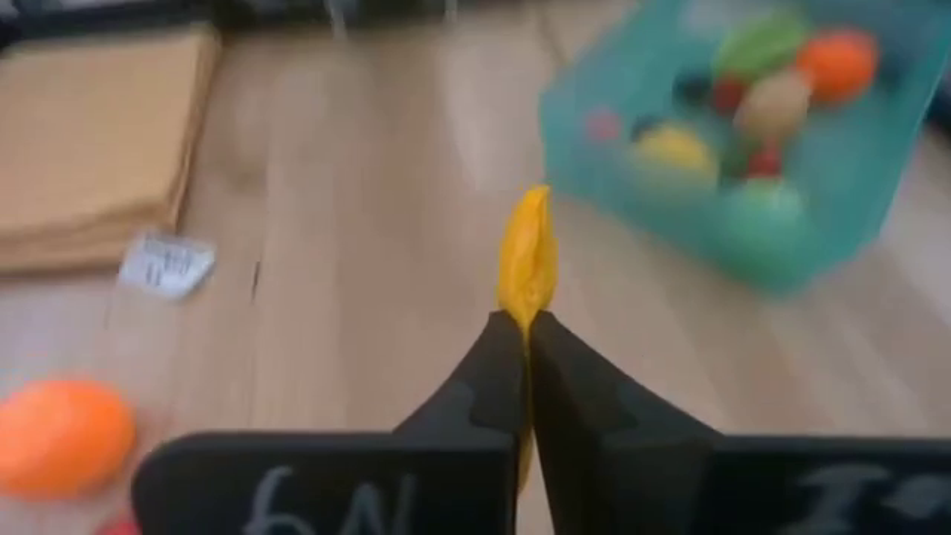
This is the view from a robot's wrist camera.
**Question:** If the gripper were directly over the teal tupperware but should be over the small white tag near (x=170, y=260), which way should it shift to correct the error, right or left?
**Answer:** Left.

**Question:** If you extend the line from the small white tag near (x=170, y=260) through the teal tupperware beyond the teal tupperware, does it keep heading right or left horizontally?
**Answer:** Right.

